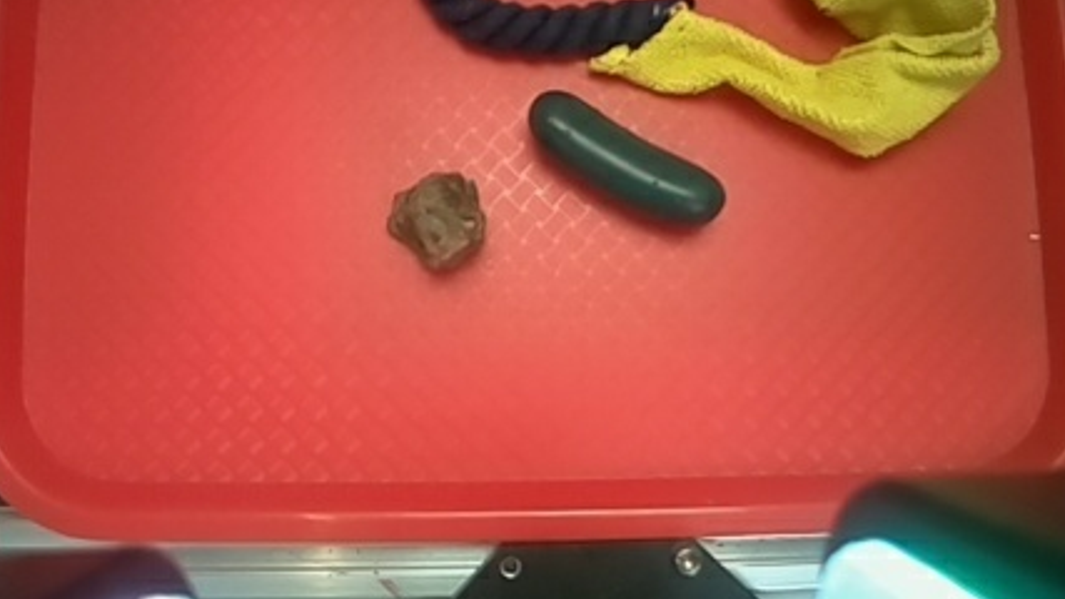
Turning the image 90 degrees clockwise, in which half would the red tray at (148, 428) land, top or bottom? top
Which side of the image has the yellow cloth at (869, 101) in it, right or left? right
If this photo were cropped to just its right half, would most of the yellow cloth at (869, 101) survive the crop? yes
